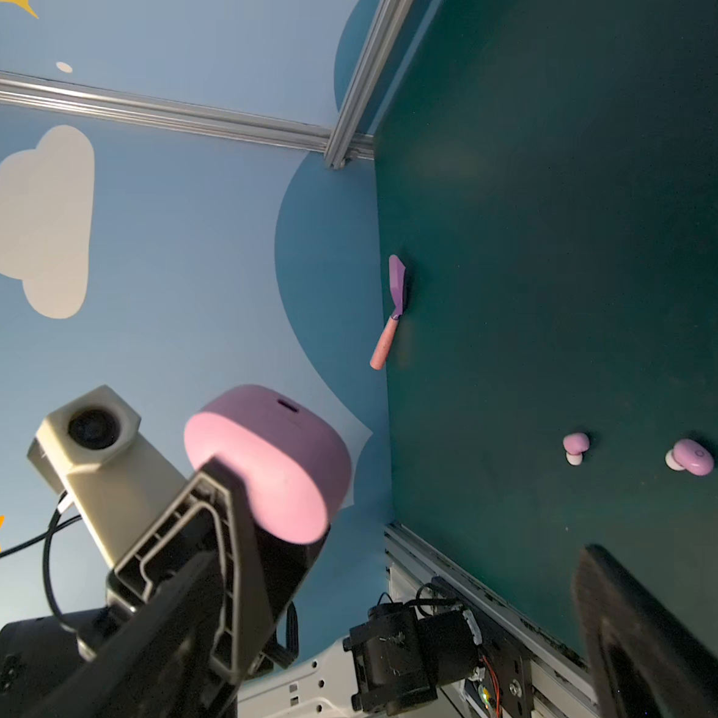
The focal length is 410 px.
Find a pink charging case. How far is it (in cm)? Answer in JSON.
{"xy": [272, 441], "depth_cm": 12.9}
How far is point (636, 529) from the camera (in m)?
0.30
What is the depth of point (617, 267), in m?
0.31
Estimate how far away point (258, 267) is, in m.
0.77
